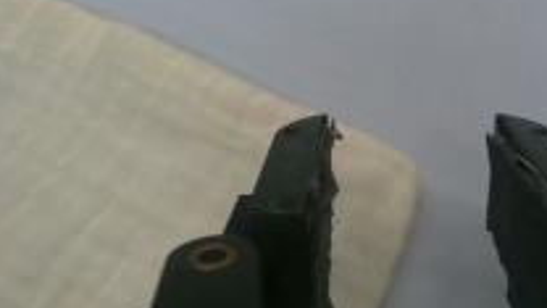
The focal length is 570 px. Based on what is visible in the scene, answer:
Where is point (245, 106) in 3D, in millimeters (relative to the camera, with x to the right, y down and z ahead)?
(-6, -12, 148)

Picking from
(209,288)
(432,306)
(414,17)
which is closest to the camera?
(209,288)

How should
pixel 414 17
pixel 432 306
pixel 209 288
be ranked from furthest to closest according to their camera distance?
pixel 414 17 → pixel 432 306 → pixel 209 288

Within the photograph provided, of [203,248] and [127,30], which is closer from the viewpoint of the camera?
[203,248]

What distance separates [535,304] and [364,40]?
0.091 metres

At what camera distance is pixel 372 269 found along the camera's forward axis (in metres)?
0.123

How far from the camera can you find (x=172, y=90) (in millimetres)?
154

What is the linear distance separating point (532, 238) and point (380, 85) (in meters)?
0.074

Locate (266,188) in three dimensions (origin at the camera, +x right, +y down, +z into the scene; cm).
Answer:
(-0.1, 0.5, 8.0)

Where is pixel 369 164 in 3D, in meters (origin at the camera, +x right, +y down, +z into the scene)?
(0.023, 0.002, 0.133)

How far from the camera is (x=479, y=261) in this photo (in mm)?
118

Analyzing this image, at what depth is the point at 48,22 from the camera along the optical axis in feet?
0.574

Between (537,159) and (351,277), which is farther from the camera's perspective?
(351,277)

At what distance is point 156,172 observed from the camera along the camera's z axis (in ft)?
0.473

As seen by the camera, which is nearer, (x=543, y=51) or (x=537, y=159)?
(x=537, y=159)

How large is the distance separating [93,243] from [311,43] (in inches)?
2.85

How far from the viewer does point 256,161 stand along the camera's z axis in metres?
0.140

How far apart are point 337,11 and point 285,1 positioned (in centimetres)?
1.6

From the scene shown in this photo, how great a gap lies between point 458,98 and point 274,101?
1.82 inches

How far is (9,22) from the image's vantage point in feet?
0.584

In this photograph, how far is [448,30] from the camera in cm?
14.5

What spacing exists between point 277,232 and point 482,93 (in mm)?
83

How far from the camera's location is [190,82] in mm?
154
